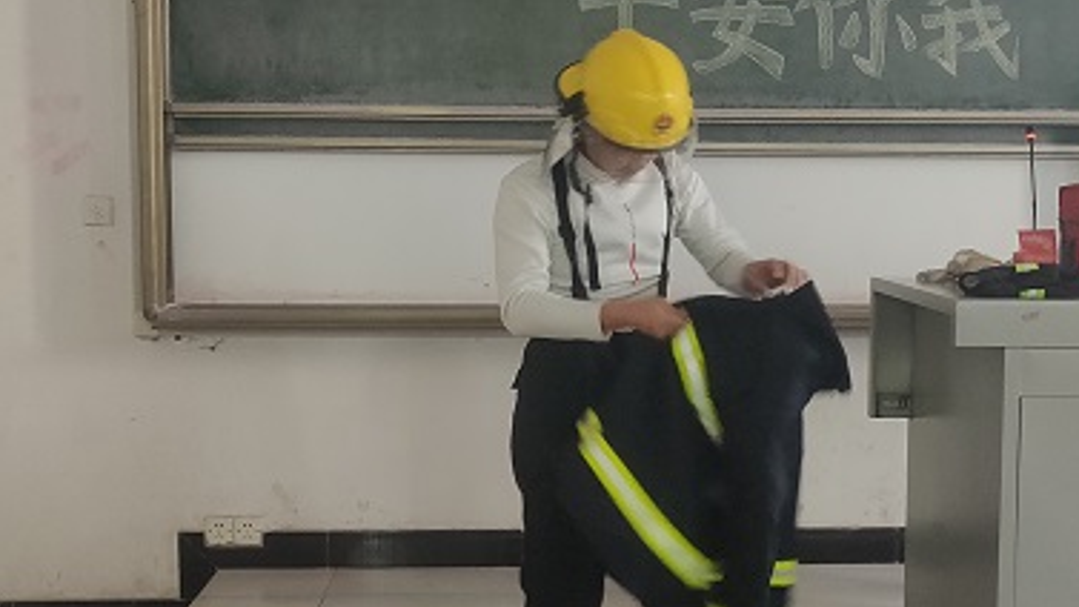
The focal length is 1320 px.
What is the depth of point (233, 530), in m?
4.043
